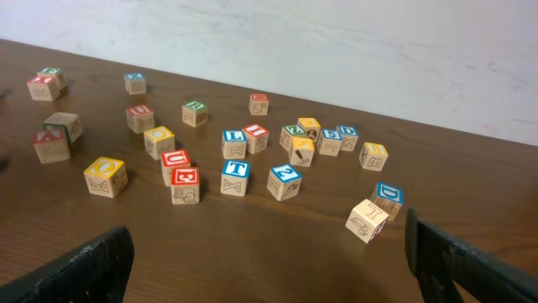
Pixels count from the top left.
Input: If you're looking at the yellow block @ <157, 134> in the image and want to look at the pale block @ <284, 178> next, which way do you shift your gaze, left or right?
Output: Right
Input: Ignoring the half of the frame that the yellow block @ <157, 134> is in, which half remains to look at, right or left?
Output: Right
